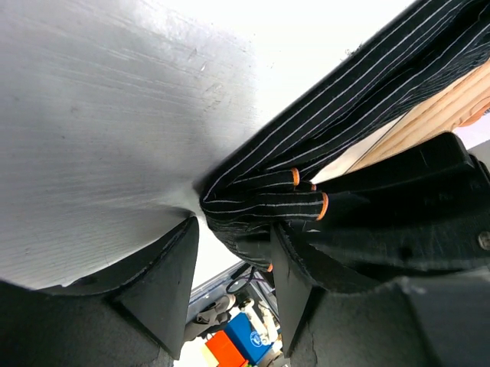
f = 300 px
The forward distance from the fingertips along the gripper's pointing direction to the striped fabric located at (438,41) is 5.4 centimeters.
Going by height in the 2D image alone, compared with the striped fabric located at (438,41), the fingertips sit lower.
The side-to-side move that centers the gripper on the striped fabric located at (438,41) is 9.1 centimeters to the right.
